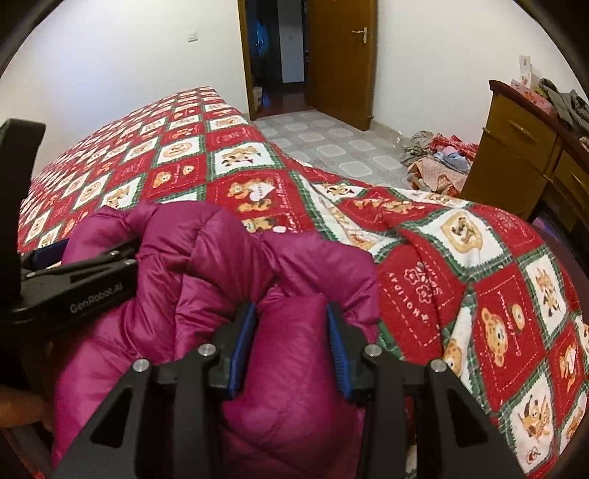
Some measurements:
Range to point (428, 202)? Approximately 8.8 inches.
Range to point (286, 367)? Approximately 3.2 inches.
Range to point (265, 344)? Approximately 3.6 inches.
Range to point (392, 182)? Approximately 45.2 inches.
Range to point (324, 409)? Approximately 2.7 inches.
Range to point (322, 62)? Approximately 63.4 inches.
